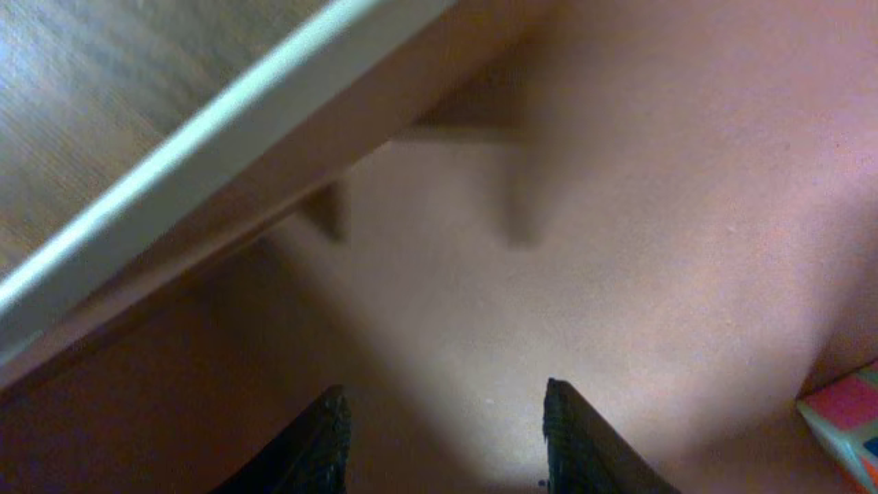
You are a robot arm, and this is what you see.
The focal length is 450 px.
(1) How far would the fingers have to move in a straight line to touch the multicoloured puzzle cube? Write numbers in words.
Solution: one hundred eleven millimetres
